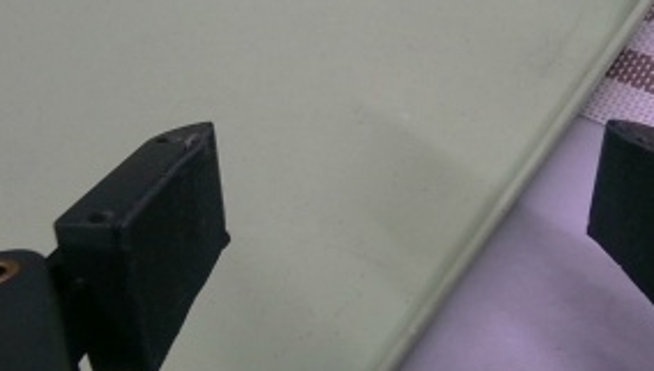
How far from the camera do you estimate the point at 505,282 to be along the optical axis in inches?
4.97

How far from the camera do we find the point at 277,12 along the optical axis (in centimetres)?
19.7

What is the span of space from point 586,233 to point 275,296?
0.087 meters

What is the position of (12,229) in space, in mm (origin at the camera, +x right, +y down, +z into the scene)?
(-122, 17, 206)

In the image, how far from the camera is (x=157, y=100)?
203mm

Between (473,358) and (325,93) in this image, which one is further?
(325,93)

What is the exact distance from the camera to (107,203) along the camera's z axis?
0.074 m

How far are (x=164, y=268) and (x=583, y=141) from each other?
112mm

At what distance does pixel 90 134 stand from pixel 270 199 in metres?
0.095

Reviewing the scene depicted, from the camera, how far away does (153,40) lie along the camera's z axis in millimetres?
221

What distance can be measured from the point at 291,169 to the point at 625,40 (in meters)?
0.105

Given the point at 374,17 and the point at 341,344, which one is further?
the point at 374,17

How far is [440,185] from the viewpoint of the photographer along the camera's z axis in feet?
0.463

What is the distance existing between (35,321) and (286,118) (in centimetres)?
12.0

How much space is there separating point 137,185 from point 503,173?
95 mm

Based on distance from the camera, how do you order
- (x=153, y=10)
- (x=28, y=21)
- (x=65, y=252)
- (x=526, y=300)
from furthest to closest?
(x=28, y=21), (x=153, y=10), (x=526, y=300), (x=65, y=252)

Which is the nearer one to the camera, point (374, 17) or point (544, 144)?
point (544, 144)

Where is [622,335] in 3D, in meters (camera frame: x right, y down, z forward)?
(0.068, 0.035, 0.111)

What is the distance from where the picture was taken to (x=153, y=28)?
224 mm

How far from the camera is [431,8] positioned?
16.8 cm

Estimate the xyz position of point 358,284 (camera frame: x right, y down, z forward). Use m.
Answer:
(0.009, 0.027, 0.140)

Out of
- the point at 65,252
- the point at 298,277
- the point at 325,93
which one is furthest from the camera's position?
the point at 325,93

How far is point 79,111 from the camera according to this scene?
0.723ft
